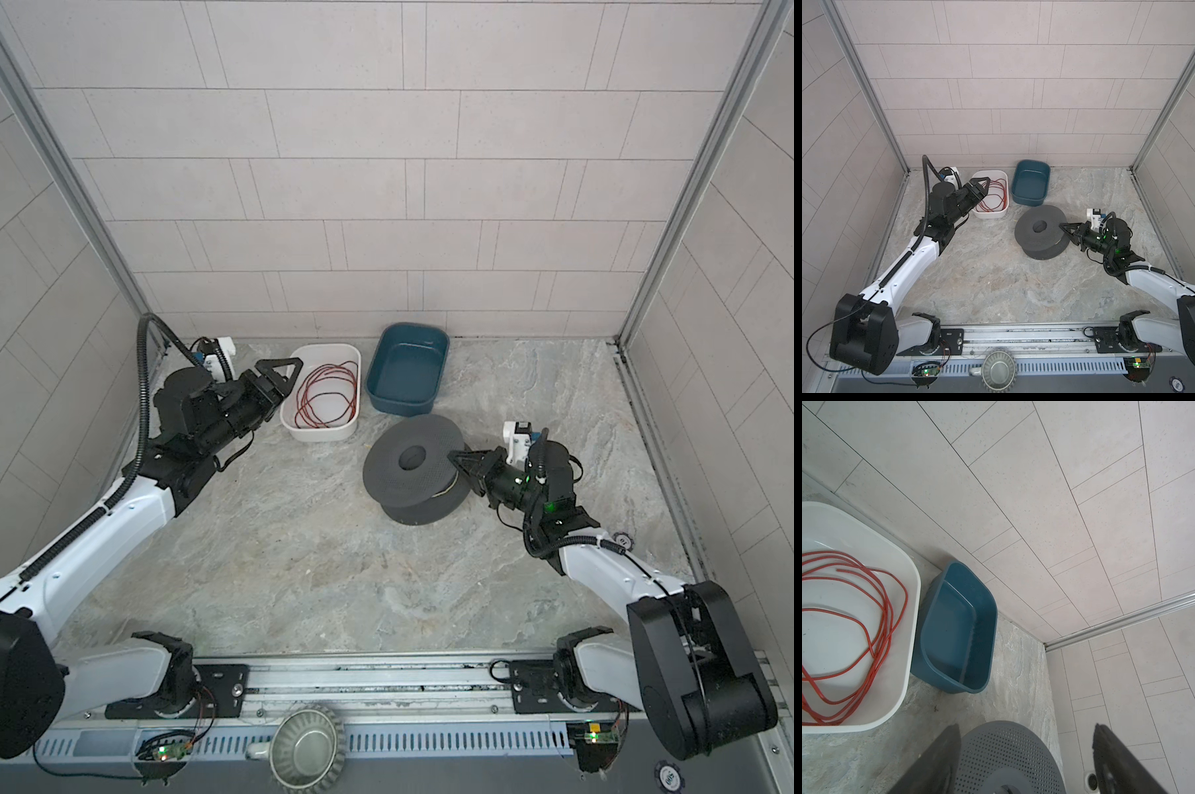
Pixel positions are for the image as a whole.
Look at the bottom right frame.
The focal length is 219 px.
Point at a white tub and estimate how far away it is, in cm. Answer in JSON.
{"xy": [906, 660], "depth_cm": 29.6}
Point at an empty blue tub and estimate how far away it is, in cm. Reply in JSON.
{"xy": [957, 689], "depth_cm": 37.3}
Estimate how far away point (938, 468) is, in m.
0.366
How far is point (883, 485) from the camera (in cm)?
37.5
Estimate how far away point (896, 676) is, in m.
0.291
